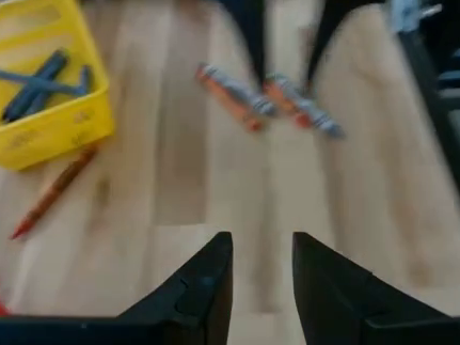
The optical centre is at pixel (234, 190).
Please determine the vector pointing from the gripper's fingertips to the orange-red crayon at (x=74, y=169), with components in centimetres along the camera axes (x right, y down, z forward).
(-13.7, -3.5, 16.5)
